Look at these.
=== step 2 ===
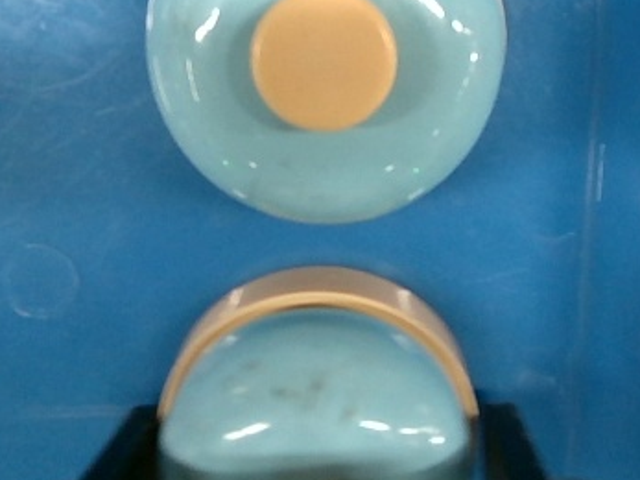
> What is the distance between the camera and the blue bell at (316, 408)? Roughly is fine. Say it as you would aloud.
Twelve centimetres.
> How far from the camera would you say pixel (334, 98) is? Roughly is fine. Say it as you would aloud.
Ten centimetres.
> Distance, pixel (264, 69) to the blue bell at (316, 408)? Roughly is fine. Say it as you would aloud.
Six centimetres.
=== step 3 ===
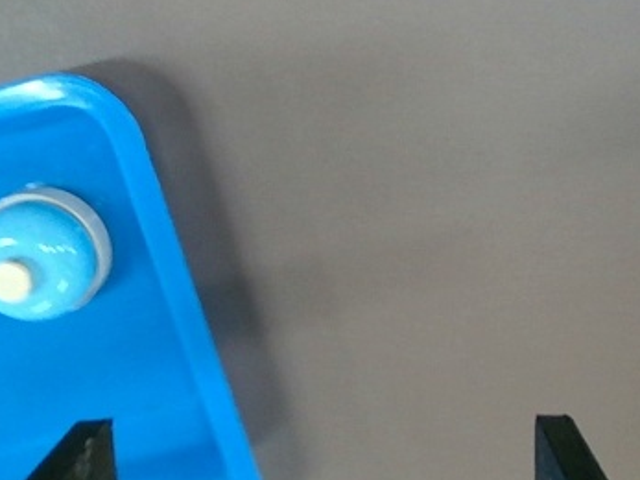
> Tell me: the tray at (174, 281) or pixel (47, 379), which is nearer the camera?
The tray at (174, 281).
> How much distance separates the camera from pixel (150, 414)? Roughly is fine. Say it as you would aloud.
Forty centimetres.
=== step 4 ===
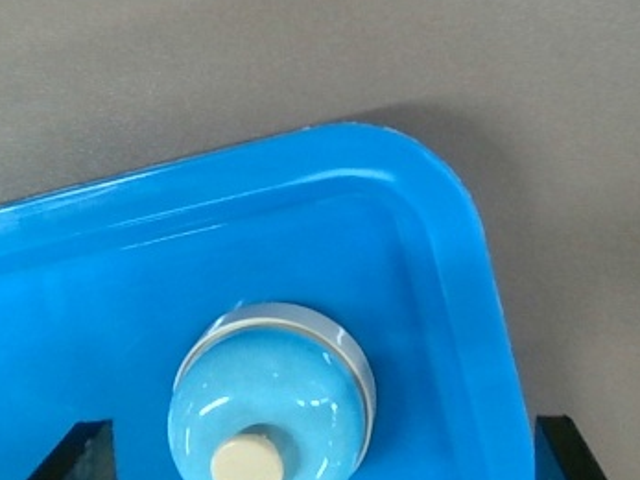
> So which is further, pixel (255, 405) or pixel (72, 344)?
Pixel (72, 344).
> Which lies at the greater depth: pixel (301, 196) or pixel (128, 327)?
Pixel (128, 327).
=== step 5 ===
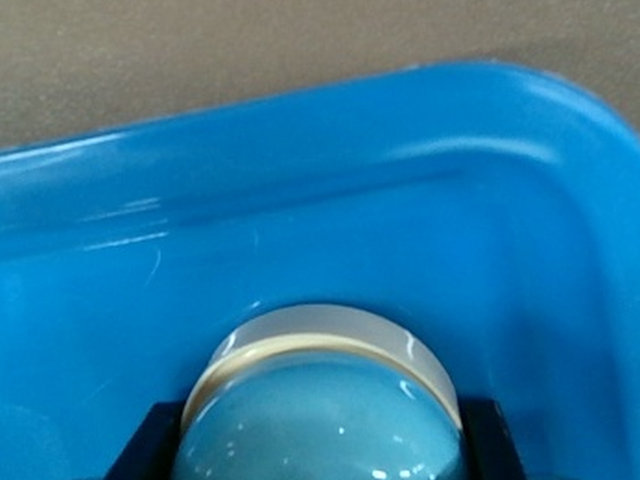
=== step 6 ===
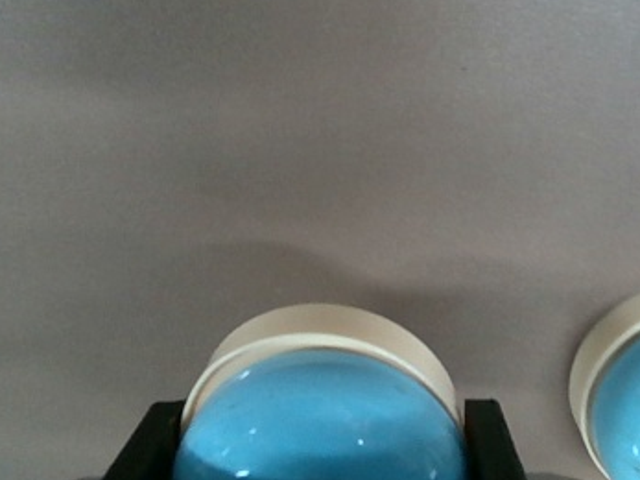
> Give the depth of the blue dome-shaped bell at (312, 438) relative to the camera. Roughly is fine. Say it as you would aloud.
Thirteen centimetres.
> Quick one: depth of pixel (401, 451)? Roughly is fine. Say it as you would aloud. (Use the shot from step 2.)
Twelve centimetres.
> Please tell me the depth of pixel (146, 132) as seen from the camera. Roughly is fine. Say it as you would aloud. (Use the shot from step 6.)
Nineteen centimetres.
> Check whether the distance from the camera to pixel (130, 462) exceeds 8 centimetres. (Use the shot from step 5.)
Yes.
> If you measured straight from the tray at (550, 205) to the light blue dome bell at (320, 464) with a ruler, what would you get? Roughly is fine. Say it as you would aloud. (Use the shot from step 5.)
Six centimetres.
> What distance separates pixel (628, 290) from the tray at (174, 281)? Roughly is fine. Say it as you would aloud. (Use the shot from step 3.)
Twenty-two centimetres.
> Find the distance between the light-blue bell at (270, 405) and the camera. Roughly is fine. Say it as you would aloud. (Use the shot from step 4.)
Twenty centimetres.
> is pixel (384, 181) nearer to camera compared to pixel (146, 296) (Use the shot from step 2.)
Yes.
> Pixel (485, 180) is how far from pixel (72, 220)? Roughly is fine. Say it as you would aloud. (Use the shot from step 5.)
Eight centimetres.
